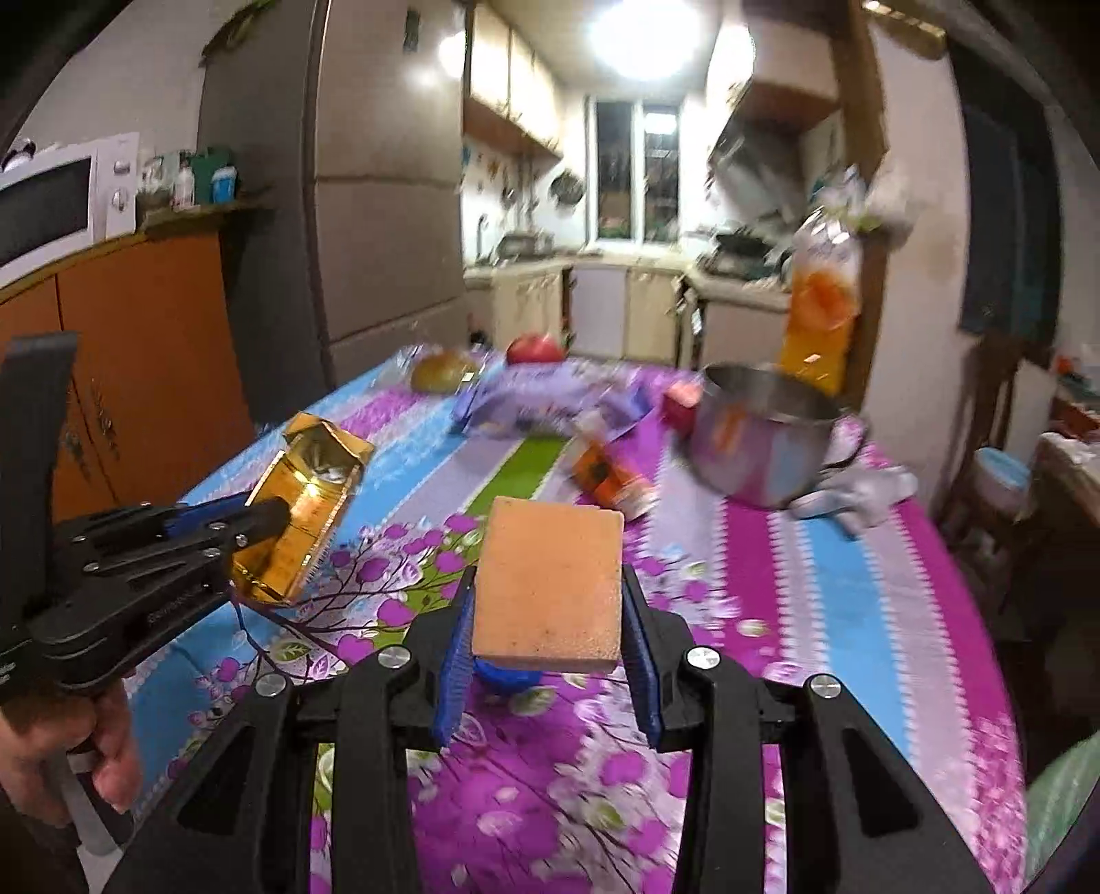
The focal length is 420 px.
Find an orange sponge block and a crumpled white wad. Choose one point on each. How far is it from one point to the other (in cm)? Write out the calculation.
Orange sponge block: pixel (551, 544), depth: about 11.0 cm
Crumpled white wad: pixel (860, 488), depth: about 28.9 cm
Difference in the image plane: about 26.4 cm
Depth difference = 28.9 - 11.0 = 17.9 cm
Total distance = sqrt(difference in the image plane^2 + depth difference^2) = sqrt(26.4^2 + 17.9^2) = 31.9 cm
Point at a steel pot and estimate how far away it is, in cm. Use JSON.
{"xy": [764, 440], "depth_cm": 30.0}
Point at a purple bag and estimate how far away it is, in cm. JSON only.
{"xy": [551, 399], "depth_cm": 39.0}
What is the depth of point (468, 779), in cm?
14.8
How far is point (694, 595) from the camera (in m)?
0.244
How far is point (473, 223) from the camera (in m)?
2.256
